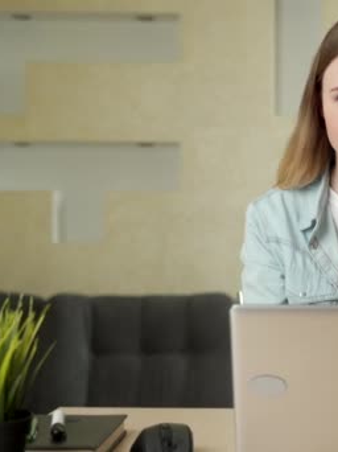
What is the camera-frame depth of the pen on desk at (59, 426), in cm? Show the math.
Edge pixels: (57, 409), (58, 443)
Physical span parallel to the image plane ≈ 4.4 cm
Span in pixels = √((58 - 57)² + (443 - 409)²) = 34 px
Focal length ≈ 1750 px
Distance = focal length · physical span / span in pixels = 1750 · 4.4 / 34 = 226.5 cm
